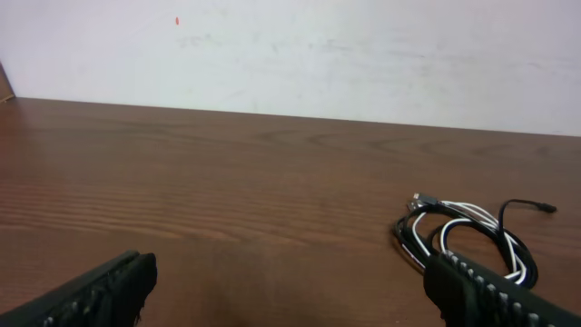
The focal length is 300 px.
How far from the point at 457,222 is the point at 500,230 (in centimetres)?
4.3

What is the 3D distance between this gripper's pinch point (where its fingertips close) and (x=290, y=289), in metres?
0.19

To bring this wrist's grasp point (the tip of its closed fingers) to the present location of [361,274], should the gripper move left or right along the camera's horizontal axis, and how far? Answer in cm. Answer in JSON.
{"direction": "right", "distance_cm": 6.9}

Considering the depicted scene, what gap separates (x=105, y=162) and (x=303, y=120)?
34.7cm

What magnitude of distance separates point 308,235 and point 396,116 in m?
0.38

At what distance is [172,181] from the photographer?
396mm

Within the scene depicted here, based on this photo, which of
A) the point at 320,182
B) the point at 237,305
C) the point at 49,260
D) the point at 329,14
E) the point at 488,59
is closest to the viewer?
the point at 237,305

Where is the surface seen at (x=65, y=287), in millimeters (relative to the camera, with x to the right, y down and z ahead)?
(-51, 28, 66)

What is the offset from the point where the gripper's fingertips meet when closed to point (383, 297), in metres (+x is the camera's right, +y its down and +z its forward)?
(0.085, 0.089, 0.176)

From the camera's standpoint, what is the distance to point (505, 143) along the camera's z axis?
0.57 metres

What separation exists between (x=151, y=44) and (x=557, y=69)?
75.8cm

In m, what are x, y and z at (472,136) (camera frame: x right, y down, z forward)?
(0.361, -0.055, 0.587)

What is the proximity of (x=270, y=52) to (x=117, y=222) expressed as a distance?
0.37m

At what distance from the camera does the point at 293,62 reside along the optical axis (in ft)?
1.78

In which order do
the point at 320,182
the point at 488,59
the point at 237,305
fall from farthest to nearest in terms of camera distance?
the point at 488,59
the point at 320,182
the point at 237,305

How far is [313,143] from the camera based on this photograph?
0.51m

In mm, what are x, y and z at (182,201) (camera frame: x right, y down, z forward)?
(-136, 46, 364)

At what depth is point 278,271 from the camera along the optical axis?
0.943 ft

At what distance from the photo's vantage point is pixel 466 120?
605mm

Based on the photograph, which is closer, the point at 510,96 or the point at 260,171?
the point at 260,171

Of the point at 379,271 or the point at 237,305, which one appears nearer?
the point at 237,305

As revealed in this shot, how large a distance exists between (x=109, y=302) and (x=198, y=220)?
271mm

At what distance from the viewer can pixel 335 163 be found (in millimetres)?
461

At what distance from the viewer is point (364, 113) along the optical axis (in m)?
0.60

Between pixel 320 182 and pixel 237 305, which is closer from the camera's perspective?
pixel 237 305

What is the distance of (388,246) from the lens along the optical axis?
12.75 inches

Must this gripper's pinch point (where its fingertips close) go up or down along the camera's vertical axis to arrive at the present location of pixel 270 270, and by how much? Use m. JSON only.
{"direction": "down", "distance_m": 0.070}
